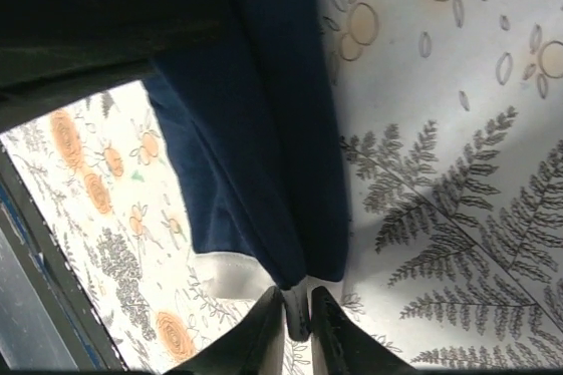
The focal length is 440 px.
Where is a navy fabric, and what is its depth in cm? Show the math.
Location: (240, 88)
Edges: (226, 22), (270, 274)
Size in pixels = √((270 - 226)² + (274 - 22)²) = 256 px
True size ≈ 7.7 cm
Depth = focal length · true size / size in pixels = 440 · 7.7 / 256 = 13.2 cm
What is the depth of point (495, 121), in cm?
11.1
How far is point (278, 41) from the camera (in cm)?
13.4
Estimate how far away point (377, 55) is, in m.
0.125
